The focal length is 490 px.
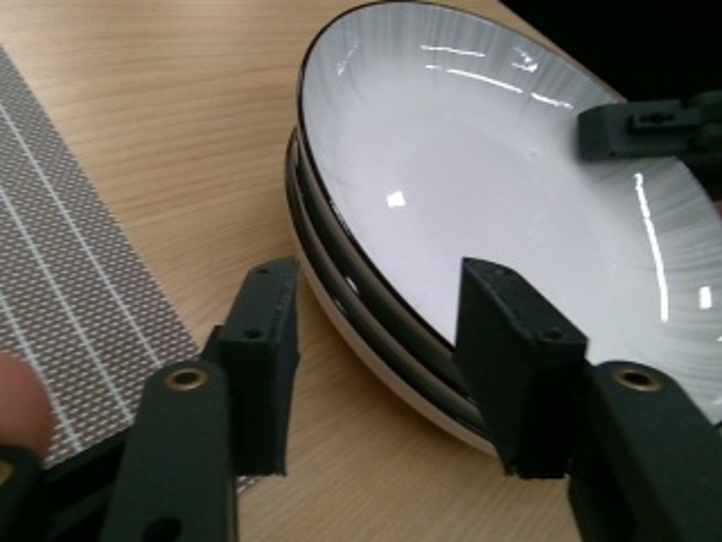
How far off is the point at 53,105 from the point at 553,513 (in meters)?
0.220

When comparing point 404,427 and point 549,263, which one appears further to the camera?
point 549,263

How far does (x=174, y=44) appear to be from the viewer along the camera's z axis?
22.9 centimetres

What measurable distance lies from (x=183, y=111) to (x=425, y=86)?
3.99 inches

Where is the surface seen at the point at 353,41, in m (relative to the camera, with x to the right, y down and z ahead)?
(-0.003, -0.085, 0.180)

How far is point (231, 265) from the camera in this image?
161 mm

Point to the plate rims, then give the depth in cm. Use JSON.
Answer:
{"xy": [366, 328], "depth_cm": 11.7}

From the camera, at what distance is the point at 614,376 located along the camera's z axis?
0.068 m

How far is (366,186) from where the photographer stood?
0.542 feet

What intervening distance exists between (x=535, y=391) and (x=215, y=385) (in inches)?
1.75

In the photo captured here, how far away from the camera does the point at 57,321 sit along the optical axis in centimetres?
12.5

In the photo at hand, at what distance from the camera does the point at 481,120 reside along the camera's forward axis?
212 mm

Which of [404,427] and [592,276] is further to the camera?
[592,276]

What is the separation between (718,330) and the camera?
0.599ft

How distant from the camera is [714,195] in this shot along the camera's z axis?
231 mm

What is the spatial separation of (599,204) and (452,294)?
0.097m

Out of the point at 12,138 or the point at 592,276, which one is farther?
the point at 592,276

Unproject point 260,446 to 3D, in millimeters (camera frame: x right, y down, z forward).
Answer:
(-15, 26, 71)
